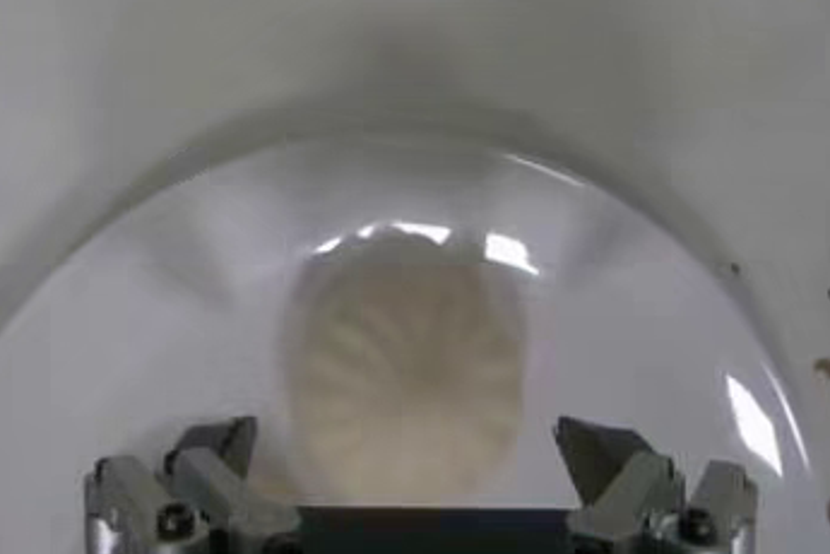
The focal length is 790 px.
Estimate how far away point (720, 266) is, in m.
0.303
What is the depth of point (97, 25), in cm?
27.2
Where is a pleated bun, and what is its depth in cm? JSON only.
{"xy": [402, 372], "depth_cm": 27.8}
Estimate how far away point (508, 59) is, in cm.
29.2
